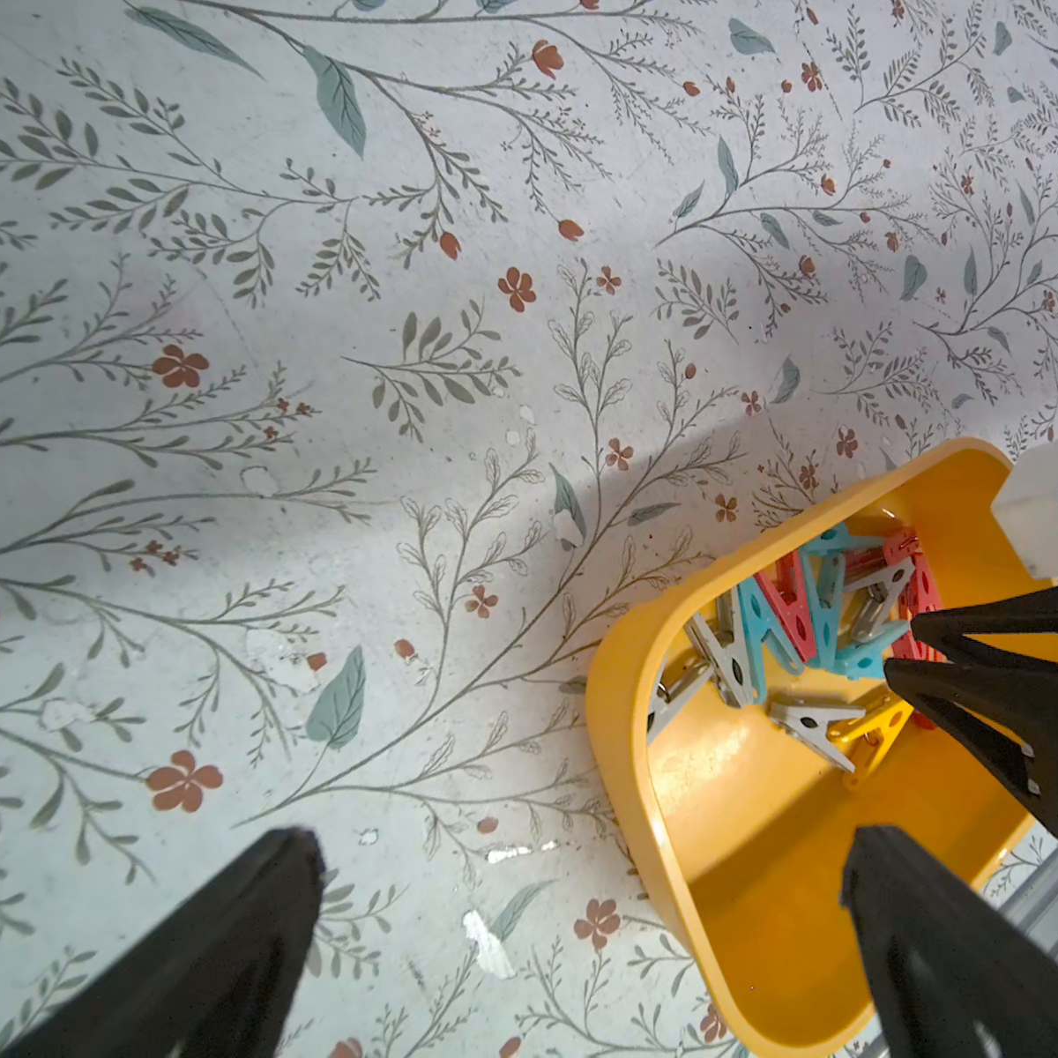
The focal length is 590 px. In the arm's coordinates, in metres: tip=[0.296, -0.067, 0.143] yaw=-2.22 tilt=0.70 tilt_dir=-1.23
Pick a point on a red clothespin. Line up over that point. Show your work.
Red clothespin: pixel (790, 604)
Going straight down, the gripper lands at: (449, 699)
Error right in the picture ≈ 0.161 m
Error up in the picture ≈ 0.032 m
Picture right, in the arm's axes = (cos(yaw), sin(yaw)) = (cos(-2.22), sin(-2.22)) = (-0.605, -0.797)
Picture up, in the arm's axes = (-sin(yaw), cos(yaw)) = (0.797, -0.605)
Move = error right × picture right + error up × picture up = 0.161 × (-0.605, -0.797) + 0.032 × (0.797, -0.605) = (-0.072, -0.148) m
Target = tip + move = (0.296, -0.067) + (-0.072, -0.148) = (0.224, -0.215) m
Length of the move = √((-0.072)² + (-0.148)²) = 0.165 m
Lined up to begin with (within 0.02 m)? 0.165 ≥ 0.02, so no
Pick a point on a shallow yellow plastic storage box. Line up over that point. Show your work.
Shallow yellow plastic storage box: pixel (737, 809)
Going straight down, the gripper lands at: (449, 699)
Error right in the picture ≈ 0.130 m
Error up in the picture ≈ -0.055 m
Picture right, in the arm's axes = (cos(yaw), sin(yaw)) = (cos(-2.22), sin(-2.22)) = (-0.605, -0.797)
Picture up, in the arm's axes = (-sin(yaw), cos(yaw)) = (0.797, -0.605)
Move = error right × picture right + error up × picture up = 0.130 × (-0.605, -0.797) + (-0.055) × (0.797, -0.605) = (-0.122, -0.070) m
Target = tip + move = (0.296, -0.067) + (-0.122, -0.070) = (0.174, -0.137) m
Length of the move = √((-0.122)² + (-0.070)²) = 0.141 m
Lined up to begin with (within 0.02 m)? 0.141 ≥ 0.02, so no
